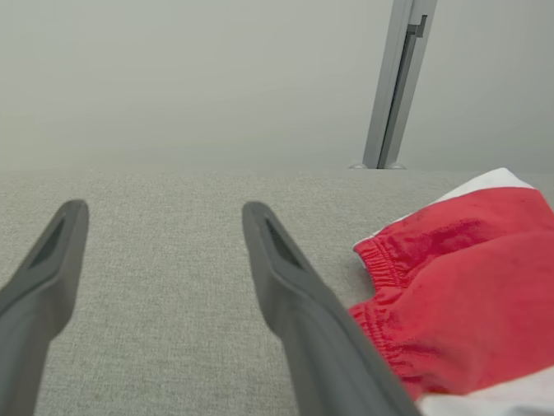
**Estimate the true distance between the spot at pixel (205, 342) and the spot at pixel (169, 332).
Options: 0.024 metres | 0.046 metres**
0.024 metres

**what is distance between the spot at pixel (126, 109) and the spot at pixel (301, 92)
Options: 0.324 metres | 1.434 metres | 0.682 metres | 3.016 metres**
0.324 metres

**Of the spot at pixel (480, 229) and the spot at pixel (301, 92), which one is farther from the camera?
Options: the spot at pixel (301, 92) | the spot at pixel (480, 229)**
the spot at pixel (301, 92)

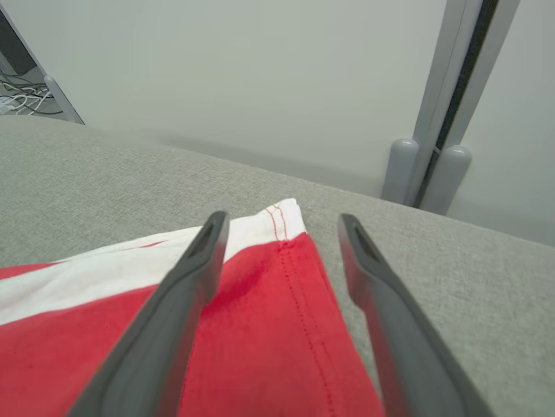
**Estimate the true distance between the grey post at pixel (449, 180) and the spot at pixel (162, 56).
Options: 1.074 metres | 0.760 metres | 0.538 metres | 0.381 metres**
0.538 metres

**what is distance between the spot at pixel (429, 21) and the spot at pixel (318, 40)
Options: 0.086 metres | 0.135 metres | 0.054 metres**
0.135 metres

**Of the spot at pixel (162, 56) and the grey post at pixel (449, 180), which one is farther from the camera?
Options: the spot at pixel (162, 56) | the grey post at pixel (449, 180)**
the spot at pixel (162, 56)

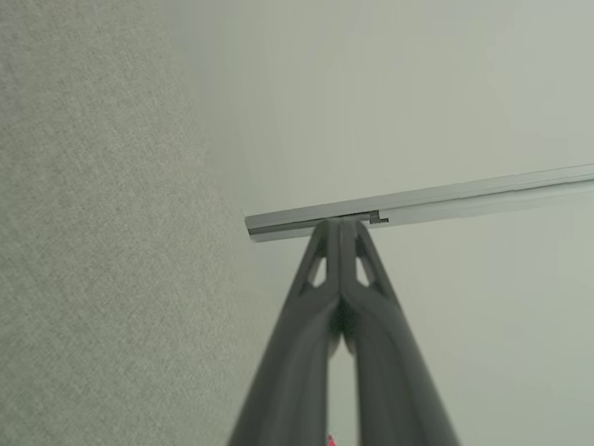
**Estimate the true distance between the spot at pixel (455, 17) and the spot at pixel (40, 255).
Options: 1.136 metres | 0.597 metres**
0.597 metres

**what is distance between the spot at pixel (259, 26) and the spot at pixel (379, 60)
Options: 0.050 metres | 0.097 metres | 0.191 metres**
0.191 metres

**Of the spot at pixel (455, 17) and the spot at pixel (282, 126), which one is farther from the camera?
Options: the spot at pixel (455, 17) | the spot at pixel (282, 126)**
the spot at pixel (282, 126)

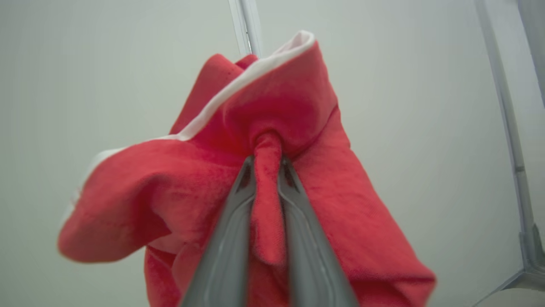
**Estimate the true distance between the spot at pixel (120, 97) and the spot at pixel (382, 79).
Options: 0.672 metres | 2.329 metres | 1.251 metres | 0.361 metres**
0.672 metres

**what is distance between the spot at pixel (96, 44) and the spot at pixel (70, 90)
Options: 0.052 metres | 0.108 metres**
0.108 metres

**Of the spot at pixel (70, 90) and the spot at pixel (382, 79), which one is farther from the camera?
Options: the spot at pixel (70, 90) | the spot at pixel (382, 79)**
the spot at pixel (382, 79)

